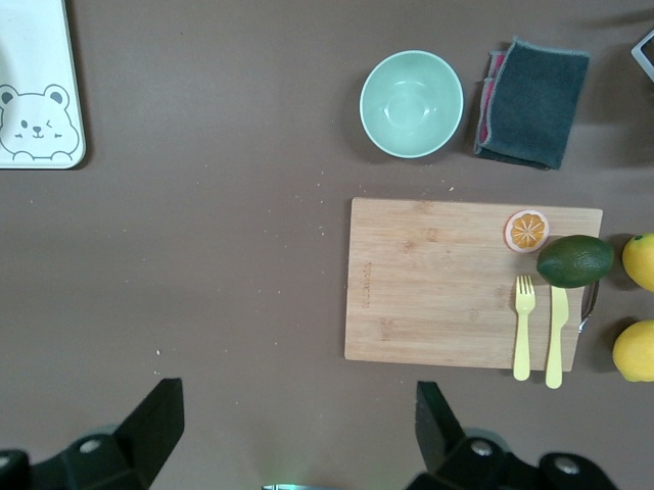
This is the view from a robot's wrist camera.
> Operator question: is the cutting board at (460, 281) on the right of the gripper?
yes
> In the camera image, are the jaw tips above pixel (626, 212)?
No.
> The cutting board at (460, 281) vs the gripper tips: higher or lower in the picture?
In the picture, the cutting board at (460, 281) appears higher than the gripper tips.
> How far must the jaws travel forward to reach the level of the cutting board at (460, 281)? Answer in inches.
Looks like 14.8 in.
